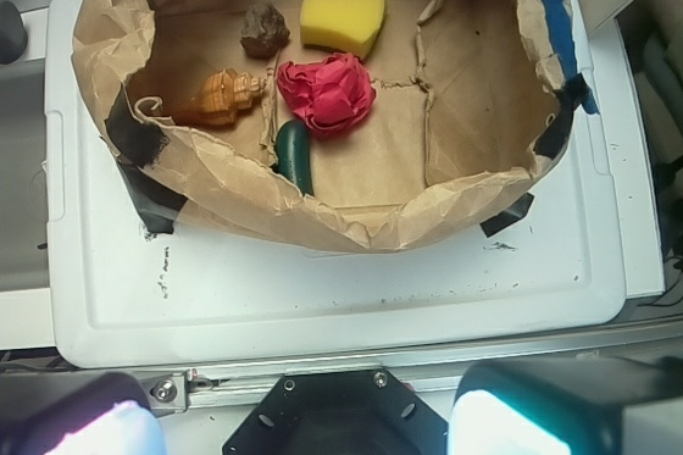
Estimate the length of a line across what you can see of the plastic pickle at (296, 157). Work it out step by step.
Physical size ~ 2.1 cm
Edge pixels: (278, 159), (311, 157)
Size in pixels = sqrt((311 - 278)**2 + (159 - 157)**2) = 33 px
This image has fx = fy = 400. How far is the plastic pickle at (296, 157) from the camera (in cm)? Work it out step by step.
Depth = focal length * physical size / size in pixels = 400 * 2.1 / 33 = 25.5 cm
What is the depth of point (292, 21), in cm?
27.4
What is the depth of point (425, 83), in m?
0.265
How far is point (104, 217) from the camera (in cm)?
27.3
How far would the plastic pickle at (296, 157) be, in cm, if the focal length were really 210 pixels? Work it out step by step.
Depth = focal length * physical size / size in pixels = 210 * 2.1 / 33 = 13.4 cm
